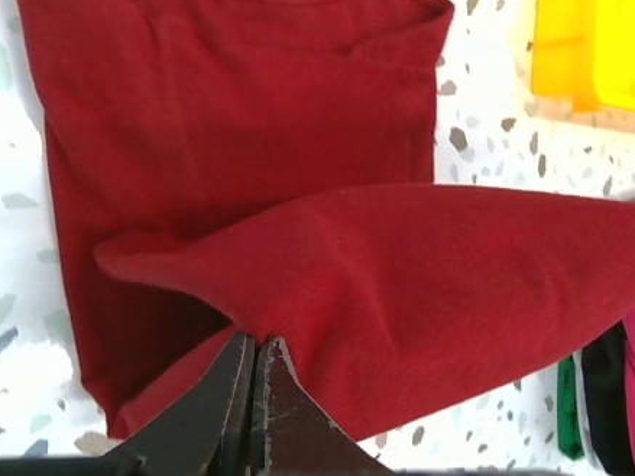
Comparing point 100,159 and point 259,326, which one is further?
point 100,159

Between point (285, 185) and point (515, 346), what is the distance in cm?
16.7

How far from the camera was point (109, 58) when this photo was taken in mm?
256

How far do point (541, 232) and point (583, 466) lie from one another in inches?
18.66

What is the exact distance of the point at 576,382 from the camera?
525 millimetres

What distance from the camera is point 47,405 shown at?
26.3cm

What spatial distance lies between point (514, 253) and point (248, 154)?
0.507 ft

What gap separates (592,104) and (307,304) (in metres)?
0.376

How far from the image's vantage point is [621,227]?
0.801 feet

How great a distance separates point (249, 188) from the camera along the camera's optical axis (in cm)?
31.2

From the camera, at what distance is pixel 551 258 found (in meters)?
0.224

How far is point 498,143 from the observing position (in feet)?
1.496

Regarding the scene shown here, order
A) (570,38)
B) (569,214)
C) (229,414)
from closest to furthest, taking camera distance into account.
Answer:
(229,414) < (569,214) < (570,38)

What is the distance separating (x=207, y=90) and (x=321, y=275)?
0.162m

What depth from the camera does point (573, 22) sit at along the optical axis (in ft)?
1.431

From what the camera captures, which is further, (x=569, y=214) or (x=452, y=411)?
(x=452, y=411)

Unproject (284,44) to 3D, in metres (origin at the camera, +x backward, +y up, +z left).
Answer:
(-0.316, 0.108, 0.019)

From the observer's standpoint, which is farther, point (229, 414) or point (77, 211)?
point (77, 211)

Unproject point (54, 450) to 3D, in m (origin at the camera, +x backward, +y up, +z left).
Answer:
(-0.267, -0.105, 0.130)

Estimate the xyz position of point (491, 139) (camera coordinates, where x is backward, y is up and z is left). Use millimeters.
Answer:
(-450, 77, -135)

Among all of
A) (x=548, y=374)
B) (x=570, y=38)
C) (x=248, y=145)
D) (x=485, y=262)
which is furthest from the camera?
(x=548, y=374)

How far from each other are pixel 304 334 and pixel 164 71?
176mm

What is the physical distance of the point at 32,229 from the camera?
25.3 centimetres
